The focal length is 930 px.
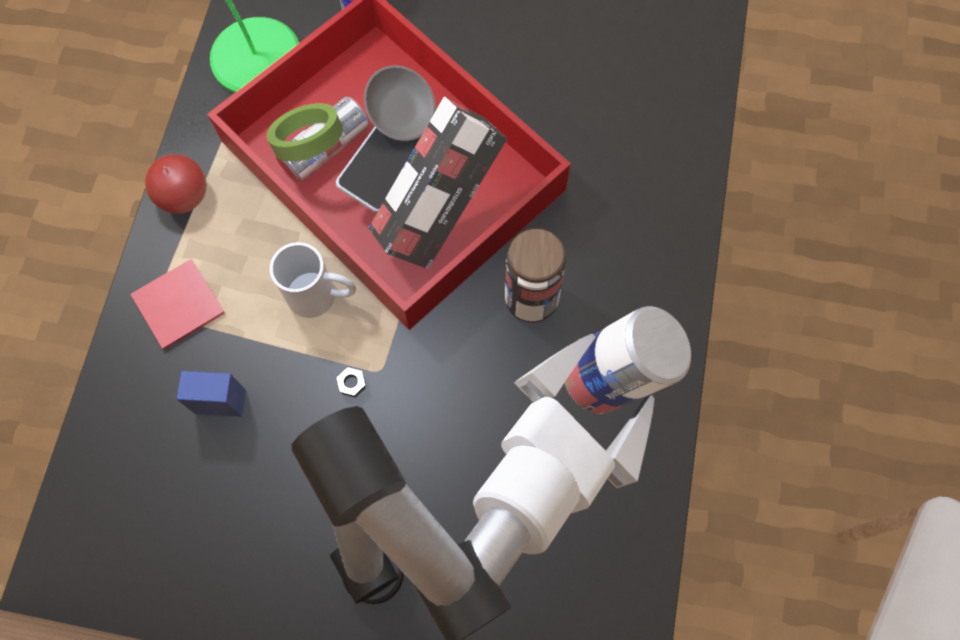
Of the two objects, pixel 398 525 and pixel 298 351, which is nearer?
pixel 398 525

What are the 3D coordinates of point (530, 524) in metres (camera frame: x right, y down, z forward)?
(0.040, 0.162, 0.734)

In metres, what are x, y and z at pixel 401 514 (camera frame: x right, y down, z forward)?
(-0.054, 0.133, 0.633)

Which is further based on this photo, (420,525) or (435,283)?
(435,283)

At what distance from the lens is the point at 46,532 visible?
115.4 centimetres

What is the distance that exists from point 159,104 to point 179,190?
1.298 metres

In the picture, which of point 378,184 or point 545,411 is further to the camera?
point 378,184

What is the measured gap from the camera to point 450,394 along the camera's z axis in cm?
120.7

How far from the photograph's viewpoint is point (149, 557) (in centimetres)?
114.3

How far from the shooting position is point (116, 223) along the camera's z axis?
2289 millimetres

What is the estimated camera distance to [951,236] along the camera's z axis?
2.249 m

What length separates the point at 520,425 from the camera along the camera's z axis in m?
0.789

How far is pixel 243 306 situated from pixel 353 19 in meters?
0.448

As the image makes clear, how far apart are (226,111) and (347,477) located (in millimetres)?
831

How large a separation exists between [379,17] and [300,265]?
1.327ft

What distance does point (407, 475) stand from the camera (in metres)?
1.172

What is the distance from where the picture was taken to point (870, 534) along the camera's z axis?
1.844 metres
